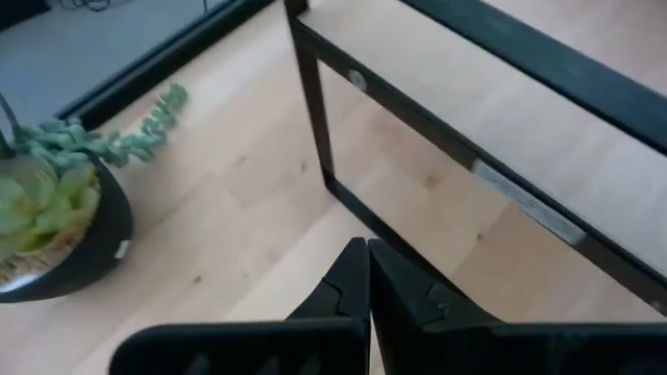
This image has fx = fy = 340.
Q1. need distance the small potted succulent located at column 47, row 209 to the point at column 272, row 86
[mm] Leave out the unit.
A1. 189

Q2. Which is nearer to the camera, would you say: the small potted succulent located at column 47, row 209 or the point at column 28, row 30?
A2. small potted succulent located at column 47, row 209

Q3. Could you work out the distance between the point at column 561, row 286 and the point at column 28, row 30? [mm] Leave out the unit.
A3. 2164

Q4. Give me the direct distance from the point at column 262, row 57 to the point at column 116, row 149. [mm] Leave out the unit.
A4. 154

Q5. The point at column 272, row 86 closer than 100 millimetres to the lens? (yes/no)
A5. No.

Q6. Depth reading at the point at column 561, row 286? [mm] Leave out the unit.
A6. 219

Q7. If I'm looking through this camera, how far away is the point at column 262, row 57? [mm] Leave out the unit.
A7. 321

